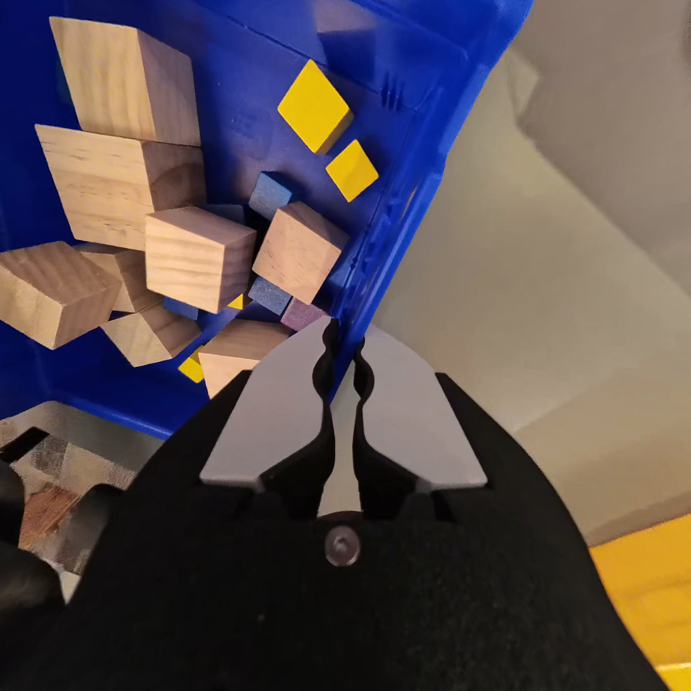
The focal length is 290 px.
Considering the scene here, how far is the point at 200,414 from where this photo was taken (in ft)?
0.257

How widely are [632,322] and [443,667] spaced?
0.259 metres

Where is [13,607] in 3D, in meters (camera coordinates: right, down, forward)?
(-0.301, 0.238, 0.263)

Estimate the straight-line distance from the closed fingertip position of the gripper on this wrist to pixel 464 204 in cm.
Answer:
11.4

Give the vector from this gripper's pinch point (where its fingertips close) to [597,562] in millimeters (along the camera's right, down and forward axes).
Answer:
(282, 252, 180)

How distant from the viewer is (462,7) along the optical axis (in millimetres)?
75

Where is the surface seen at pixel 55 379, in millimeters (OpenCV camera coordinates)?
(-215, 25, 215)

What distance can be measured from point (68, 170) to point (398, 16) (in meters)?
0.158

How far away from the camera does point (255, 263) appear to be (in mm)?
163

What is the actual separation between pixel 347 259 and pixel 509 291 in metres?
0.116

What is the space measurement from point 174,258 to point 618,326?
28.8 cm

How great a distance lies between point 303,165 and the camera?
16.8 cm

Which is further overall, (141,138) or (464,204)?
(464,204)

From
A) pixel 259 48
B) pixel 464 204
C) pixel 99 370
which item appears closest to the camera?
pixel 259 48

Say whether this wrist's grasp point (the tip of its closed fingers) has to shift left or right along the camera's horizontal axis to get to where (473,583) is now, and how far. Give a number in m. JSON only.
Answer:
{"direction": "right", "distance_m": 0.021}

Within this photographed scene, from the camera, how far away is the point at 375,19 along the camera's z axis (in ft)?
0.309

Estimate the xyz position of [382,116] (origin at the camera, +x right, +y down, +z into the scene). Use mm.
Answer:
(19, -118, 149)

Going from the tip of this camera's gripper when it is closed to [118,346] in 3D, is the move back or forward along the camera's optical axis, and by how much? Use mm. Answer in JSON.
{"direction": "forward", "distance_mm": 62}

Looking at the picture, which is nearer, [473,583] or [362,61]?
[473,583]

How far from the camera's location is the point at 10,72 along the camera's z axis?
134mm

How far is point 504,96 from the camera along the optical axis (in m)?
0.153

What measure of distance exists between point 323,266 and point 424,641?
0.480 ft

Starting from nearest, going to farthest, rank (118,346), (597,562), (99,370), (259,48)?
(259,48) → (118,346) → (99,370) → (597,562)

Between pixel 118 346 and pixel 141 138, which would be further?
pixel 118 346

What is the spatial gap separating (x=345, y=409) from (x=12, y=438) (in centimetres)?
215.4

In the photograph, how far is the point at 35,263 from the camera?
0.153 m

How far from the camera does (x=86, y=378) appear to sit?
231mm
